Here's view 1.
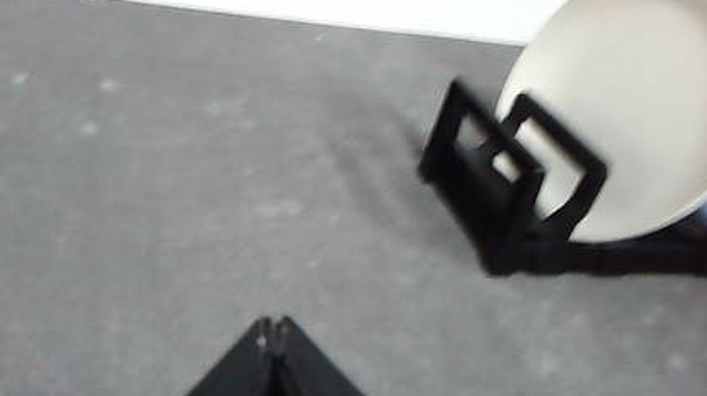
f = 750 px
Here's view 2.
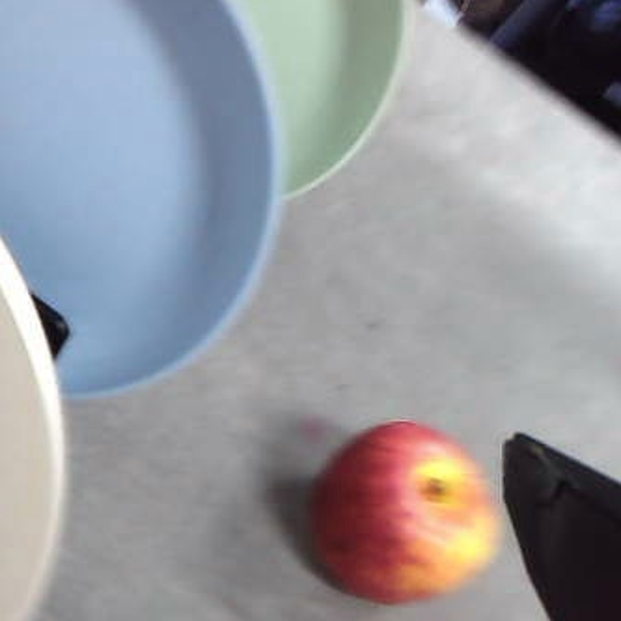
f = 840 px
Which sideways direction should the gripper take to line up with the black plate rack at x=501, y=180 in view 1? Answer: Right.
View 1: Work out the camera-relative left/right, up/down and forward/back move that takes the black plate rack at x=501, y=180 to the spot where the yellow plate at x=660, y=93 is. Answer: Right: 11 cm, up: 6 cm and forward: 1 cm.
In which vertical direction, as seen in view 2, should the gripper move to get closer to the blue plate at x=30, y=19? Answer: Up.
